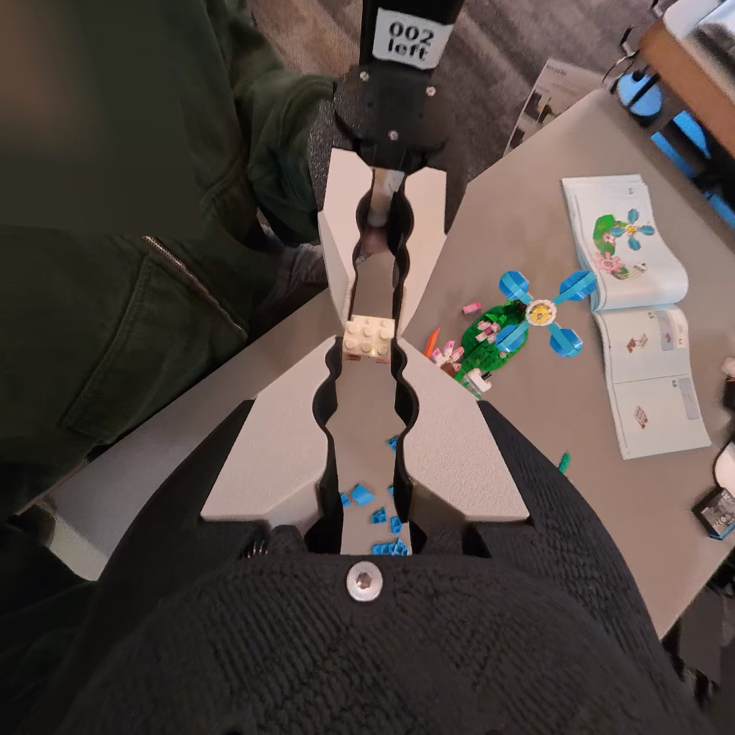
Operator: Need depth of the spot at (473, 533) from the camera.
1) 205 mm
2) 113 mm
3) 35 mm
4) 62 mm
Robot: 4)
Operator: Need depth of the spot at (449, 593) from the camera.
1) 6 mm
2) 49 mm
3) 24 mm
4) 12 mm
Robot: 2)
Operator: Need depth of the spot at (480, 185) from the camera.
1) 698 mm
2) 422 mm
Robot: 2)
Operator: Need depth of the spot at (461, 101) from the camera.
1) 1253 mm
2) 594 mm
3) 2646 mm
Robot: 1)
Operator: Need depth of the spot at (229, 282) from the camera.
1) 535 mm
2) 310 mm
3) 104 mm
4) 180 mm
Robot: 2)
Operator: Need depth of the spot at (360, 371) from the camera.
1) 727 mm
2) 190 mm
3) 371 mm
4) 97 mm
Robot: 3)
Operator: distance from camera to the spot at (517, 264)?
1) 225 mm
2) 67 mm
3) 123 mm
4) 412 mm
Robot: 4)
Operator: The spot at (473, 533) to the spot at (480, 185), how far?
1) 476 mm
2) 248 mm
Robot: 1)
